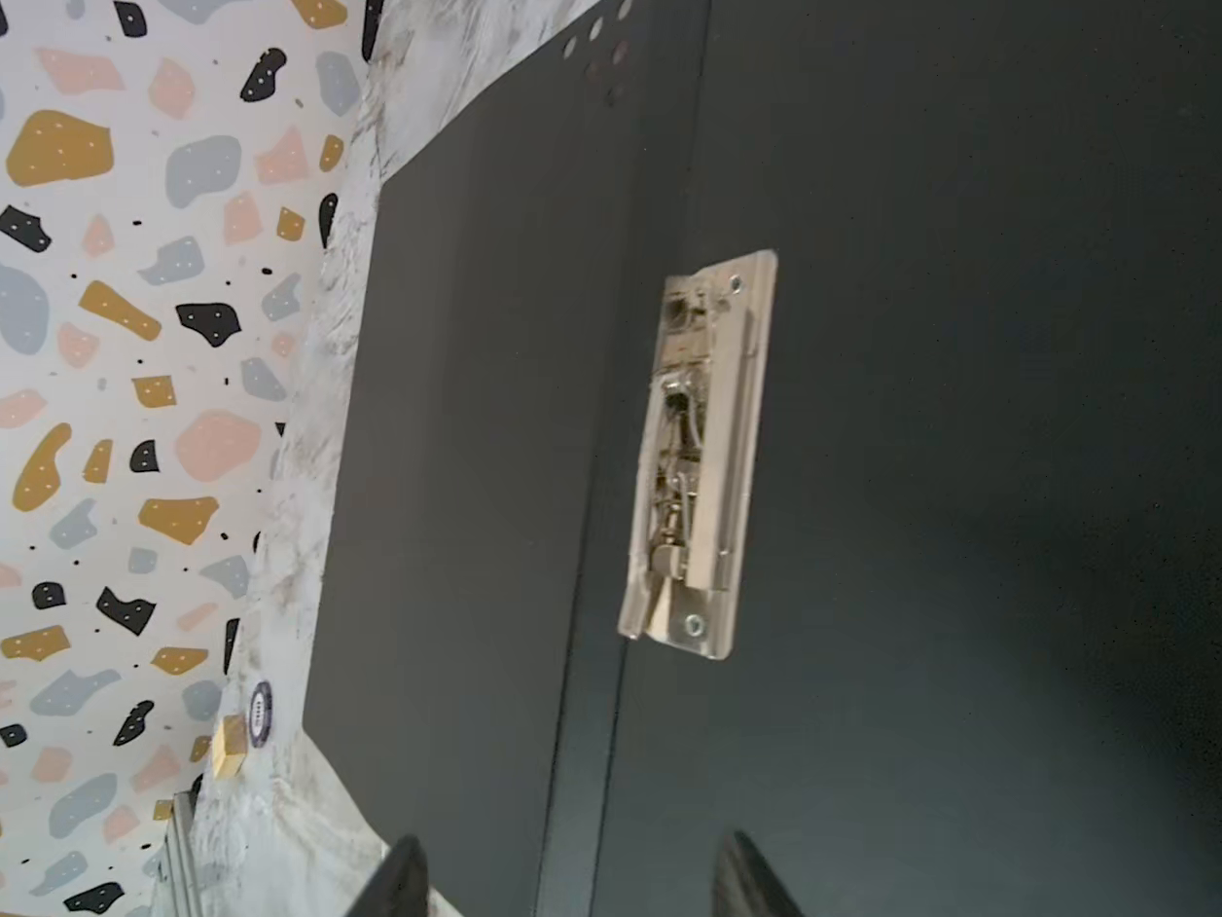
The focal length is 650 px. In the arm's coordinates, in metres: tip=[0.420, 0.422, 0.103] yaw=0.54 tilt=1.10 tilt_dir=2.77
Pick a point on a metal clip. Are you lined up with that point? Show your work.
Metal clip: pixel (716, 303)
Going straight down, the gripper lands at: (821, 820)
Error right in the picture ~ -0.011 m
Error up in the picture ~ 0.120 m
Picture right, in the arm's axes = (cos(yaw), sin(yaw)) = (cos(0.54), sin(0.54)) = (0.858, 0.514)
Picture up, in the arm's axes = (-sin(yaw), cos(yaw)) = (-0.514, 0.858)
Move = error right * picture right + error up * picture up = -0.011 * (0.858, 0.514) + 0.120 * (-0.514, 0.858) = (-0.071, 0.097) m
New position = tip + move = (0.420, 0.422) + (-0.071, 0.097) = (0.349, 0.519) m
Distance to move = sqrt((-0.071)**2 + 0.097**2) = 0.120 m
Lined up (within 0.02 m)? 0.120 >= 0.02, so no
